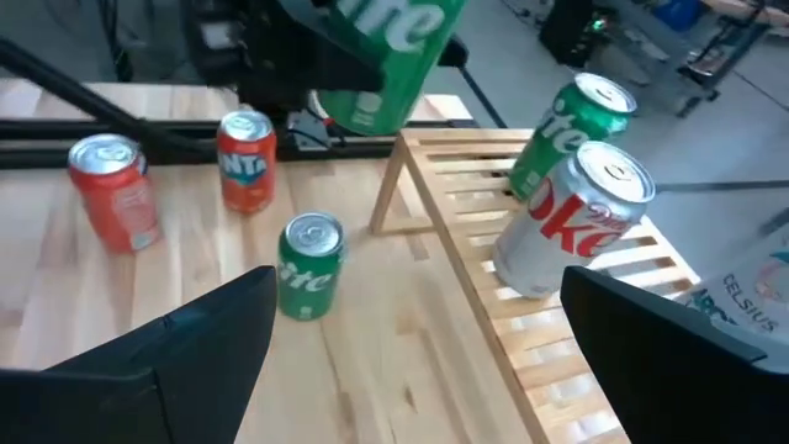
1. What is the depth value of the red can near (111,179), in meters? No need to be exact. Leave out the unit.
0.37
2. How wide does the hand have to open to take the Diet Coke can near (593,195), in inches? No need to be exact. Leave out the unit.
2
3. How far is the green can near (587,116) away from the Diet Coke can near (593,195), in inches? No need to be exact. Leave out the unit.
4
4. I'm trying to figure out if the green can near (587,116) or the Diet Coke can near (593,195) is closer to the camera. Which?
Diet Coke can
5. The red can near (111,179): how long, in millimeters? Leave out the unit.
128
